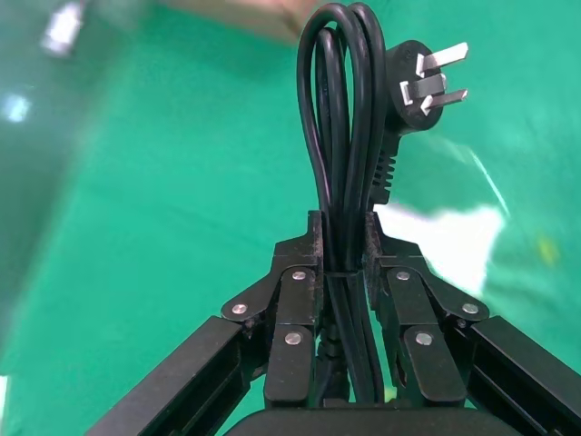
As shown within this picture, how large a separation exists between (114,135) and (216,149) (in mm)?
124

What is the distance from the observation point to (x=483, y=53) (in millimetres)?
306

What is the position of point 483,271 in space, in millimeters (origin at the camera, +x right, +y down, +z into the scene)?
(145, 40, 286)

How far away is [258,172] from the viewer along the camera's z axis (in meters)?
0.367

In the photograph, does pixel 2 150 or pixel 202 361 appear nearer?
pixel 202 361

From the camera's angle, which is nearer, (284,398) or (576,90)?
(284,398)

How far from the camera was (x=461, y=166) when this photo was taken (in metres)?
0.301

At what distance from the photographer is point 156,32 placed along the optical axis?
0.431 meters

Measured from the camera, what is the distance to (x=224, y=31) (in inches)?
15.82

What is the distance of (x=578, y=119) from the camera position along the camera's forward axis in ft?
0.907

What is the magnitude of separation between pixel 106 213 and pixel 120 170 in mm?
47

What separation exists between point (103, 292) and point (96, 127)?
6.96 inches

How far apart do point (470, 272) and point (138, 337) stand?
1.003 feet

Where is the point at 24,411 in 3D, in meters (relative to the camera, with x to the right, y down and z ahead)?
(-0.272, 0.200, 0.423)

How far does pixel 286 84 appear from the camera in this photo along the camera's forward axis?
369mm

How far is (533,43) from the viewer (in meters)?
0.294

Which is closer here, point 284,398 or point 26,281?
point 284,398
